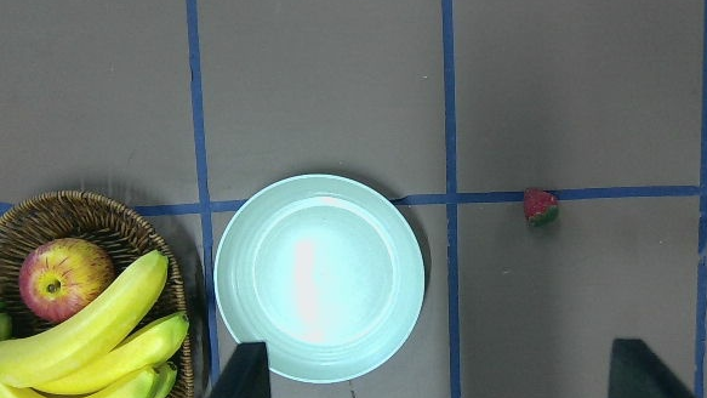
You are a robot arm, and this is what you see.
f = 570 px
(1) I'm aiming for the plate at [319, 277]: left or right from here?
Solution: Left, as far as I can tell.
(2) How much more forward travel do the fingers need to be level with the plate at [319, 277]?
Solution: Something like 37.3 centimeters.
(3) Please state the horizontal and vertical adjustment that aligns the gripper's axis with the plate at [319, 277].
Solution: Move the gripper 9.6 centimeters to the left and 10.0 centimeters down.
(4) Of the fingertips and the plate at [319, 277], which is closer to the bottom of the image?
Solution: The fingertips are closer to the bottom edge than the plate at [319, 277].
